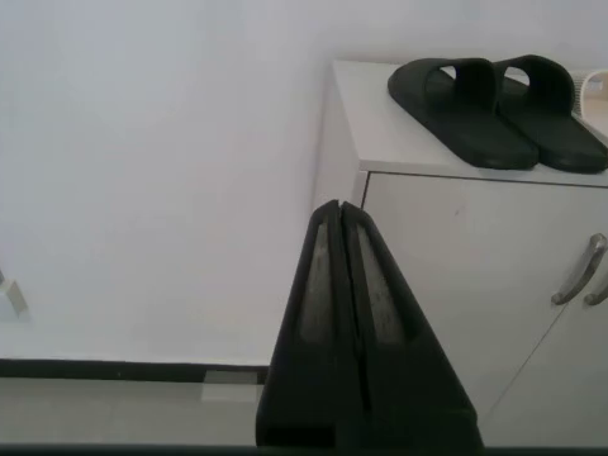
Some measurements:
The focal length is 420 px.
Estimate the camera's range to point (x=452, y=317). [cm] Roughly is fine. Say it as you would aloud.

Forty-eight centimetres.

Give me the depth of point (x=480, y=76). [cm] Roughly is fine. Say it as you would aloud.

Forty-four centimetres.

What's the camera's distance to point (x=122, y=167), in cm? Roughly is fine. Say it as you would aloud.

Sixty-eight centimetres.

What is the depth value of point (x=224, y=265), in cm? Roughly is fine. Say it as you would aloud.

Eighty-one centimetres.

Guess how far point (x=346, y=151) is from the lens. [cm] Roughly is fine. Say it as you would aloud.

Forty-one centimetres.

